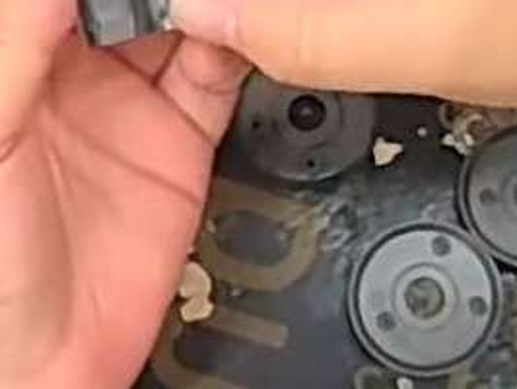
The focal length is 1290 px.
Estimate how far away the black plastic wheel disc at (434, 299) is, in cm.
37.4
